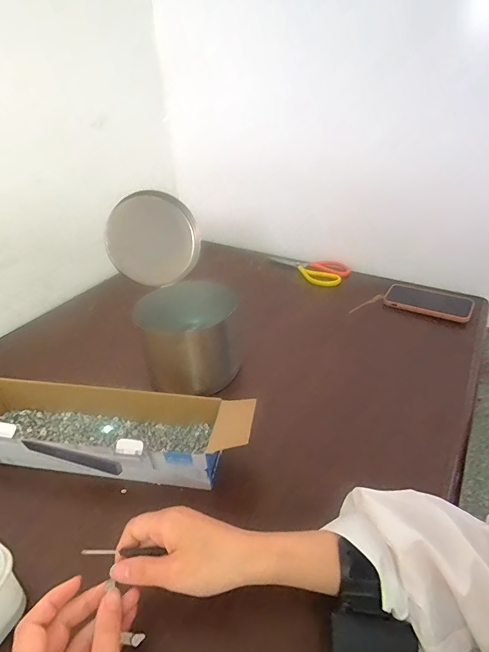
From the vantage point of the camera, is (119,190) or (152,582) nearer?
(152,582)

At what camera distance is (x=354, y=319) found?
0.768 metres

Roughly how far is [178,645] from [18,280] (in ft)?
2.310

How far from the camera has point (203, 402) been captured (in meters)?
0.467

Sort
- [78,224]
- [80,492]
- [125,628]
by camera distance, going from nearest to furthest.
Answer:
[125,628] < [80,492] < [78,224]

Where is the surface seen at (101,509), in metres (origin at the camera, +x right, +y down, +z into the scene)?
(-0.205, 0.263, 0.530)

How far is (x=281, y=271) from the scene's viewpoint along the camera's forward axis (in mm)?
881

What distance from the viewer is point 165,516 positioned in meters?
0.325

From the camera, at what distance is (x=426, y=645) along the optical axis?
11.10 inches

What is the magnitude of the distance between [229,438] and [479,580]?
0.802ft

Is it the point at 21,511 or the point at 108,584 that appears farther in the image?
the point at 21,511

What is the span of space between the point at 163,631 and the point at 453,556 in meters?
0.258

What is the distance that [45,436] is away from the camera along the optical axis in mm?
492

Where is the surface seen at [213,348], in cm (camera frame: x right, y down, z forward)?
(-4.7, 3.4, 55.7)

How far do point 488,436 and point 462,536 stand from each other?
1.377 metres

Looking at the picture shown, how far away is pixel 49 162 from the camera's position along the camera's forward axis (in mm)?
764

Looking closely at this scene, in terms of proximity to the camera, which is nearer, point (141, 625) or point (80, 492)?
point (141, 625)

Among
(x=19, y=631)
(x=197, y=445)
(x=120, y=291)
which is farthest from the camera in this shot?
(x=120, y=291)

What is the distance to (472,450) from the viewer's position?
1.388m

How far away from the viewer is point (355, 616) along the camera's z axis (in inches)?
11.57

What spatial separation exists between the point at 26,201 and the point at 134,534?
2.301 feet

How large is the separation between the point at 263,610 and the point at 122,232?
510mm

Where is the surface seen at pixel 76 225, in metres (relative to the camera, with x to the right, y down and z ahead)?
(-0.381, -0.227, 0.837)
